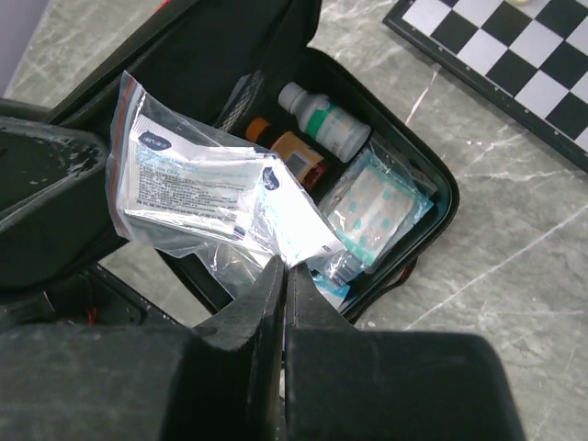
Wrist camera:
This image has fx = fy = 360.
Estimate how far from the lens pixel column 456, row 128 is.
0.392 m
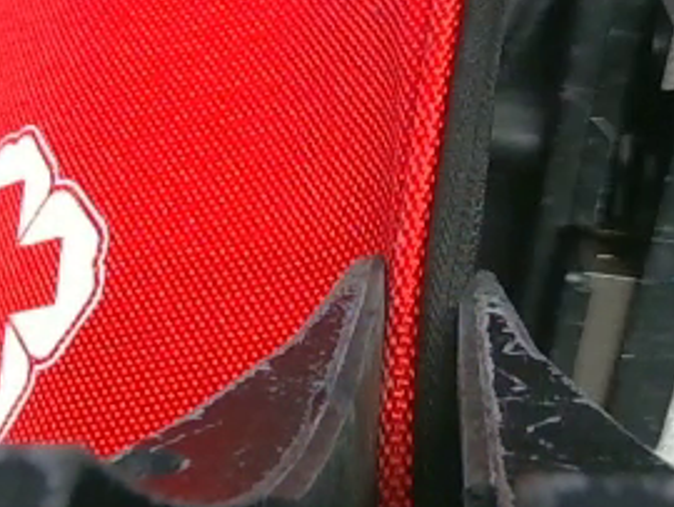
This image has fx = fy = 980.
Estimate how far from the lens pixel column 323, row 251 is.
0.153 m
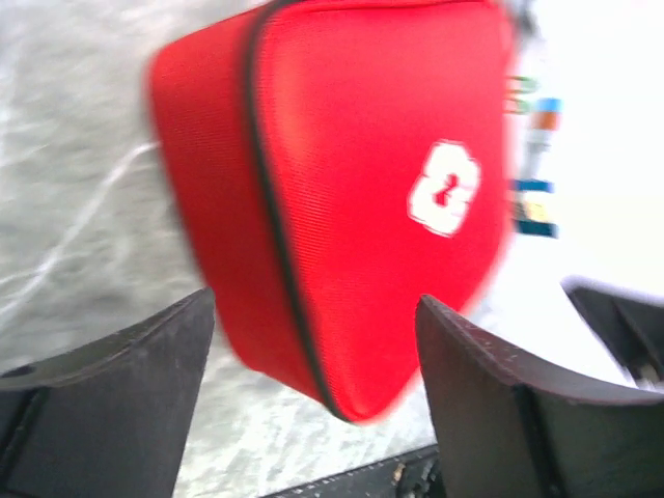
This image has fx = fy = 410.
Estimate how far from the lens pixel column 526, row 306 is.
0.807 m
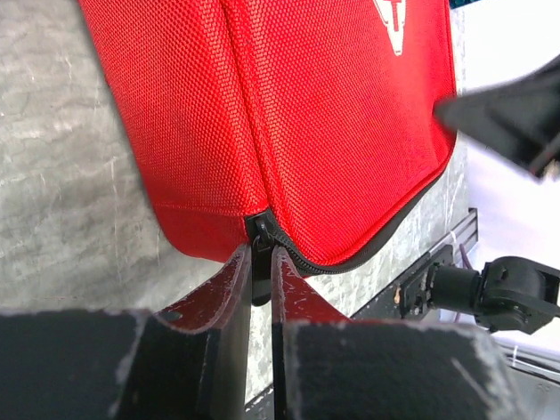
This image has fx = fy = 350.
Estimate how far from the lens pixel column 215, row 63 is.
0.118 m
